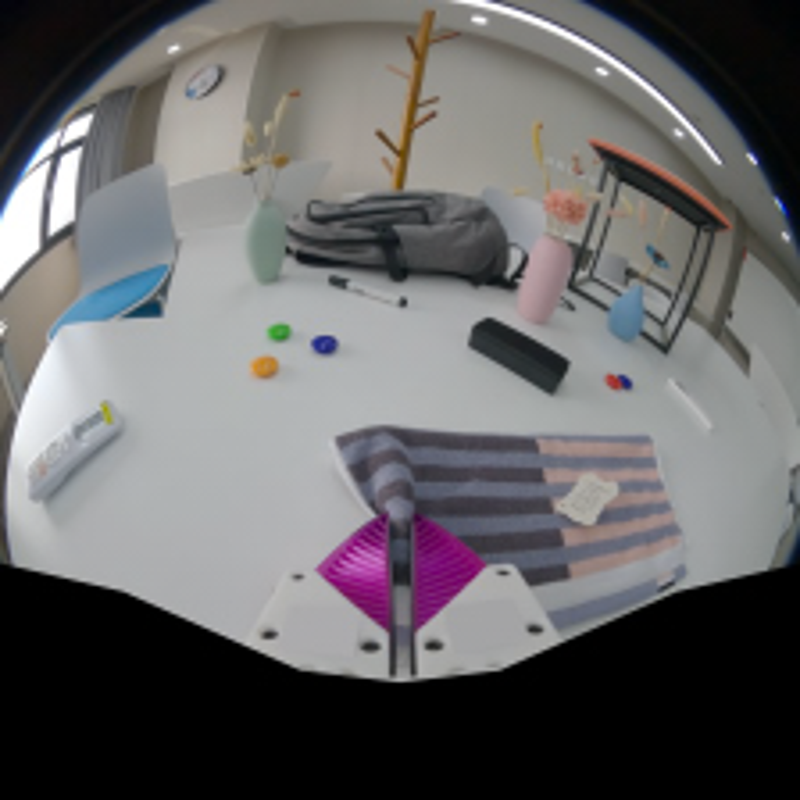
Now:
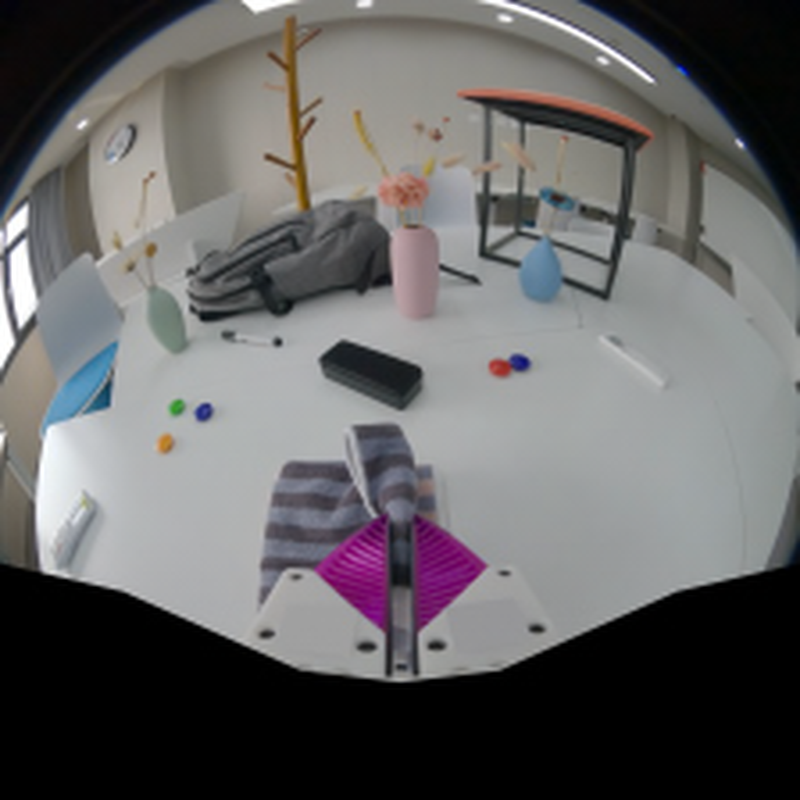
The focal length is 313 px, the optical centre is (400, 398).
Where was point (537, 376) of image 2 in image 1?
[637, 396]
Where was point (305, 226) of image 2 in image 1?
[436, 205]
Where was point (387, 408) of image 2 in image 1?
[537, 390]
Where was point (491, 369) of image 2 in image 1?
[606, 381]
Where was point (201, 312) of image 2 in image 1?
[298, 253]
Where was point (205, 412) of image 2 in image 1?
[324, 346]
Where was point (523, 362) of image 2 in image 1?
[627, 382]
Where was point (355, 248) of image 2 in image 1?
[483, 242]
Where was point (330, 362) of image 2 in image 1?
[485, 333]
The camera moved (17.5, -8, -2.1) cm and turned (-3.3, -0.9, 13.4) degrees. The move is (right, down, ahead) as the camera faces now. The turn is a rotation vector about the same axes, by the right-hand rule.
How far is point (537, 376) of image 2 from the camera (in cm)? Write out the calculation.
In image 1: (637, 396)
Lens distortion: too large to triangulate
Estimated depth ≈ 39.8 cm
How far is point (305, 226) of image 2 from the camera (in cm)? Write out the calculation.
In image 1: (436, 205)
Lens distortion: too large to triangulate
Estimated depth ≈ 53.6 cm
